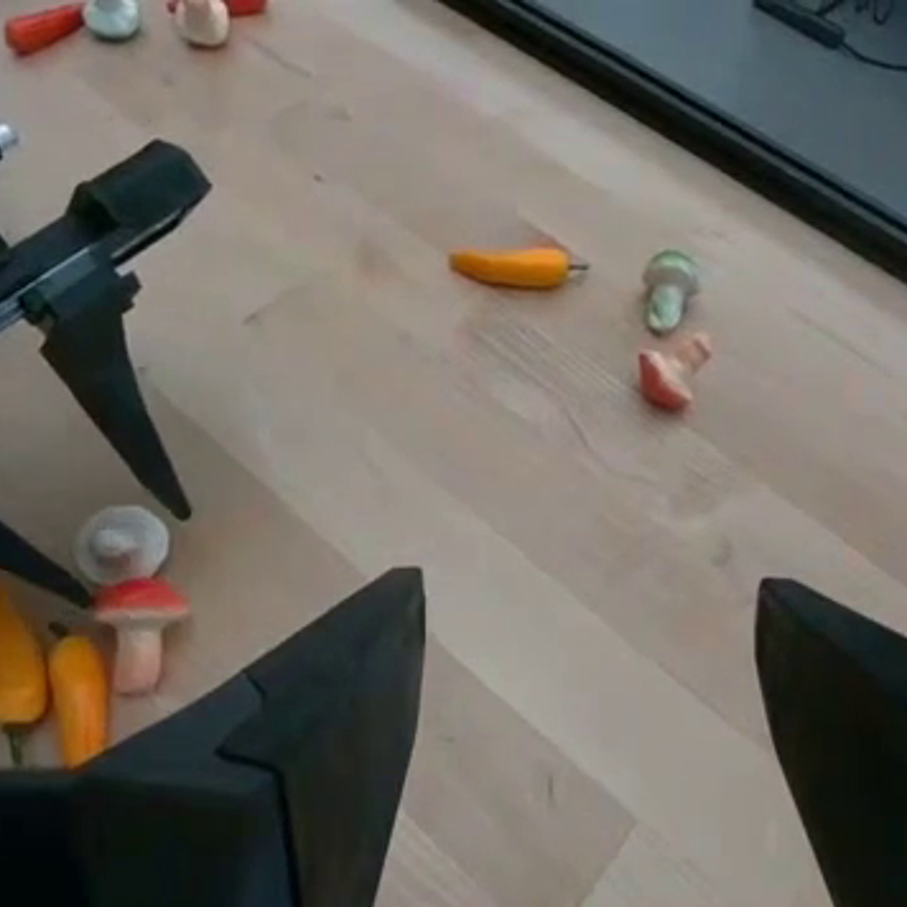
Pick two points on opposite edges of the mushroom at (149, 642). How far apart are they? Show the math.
True size ≈ 3.4 cm
Edge pixels: (133, 579), (159, 680)
Size in the image = √((159 − 133)² + (680 − 579)²) = 104 px
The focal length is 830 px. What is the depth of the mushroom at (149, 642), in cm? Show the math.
Distance = focal length × true size ÷ size in the image = 830 × 3.4 ÷ 104 = 27.1 cm
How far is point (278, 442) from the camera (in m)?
0.323
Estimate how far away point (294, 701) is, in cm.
6.8
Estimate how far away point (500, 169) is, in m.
0.431
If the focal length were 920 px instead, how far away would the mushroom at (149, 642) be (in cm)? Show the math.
Distance = focal length × true size ÷ size in the image = 920 × 3.4 ÷ 104 = 30.1 cm
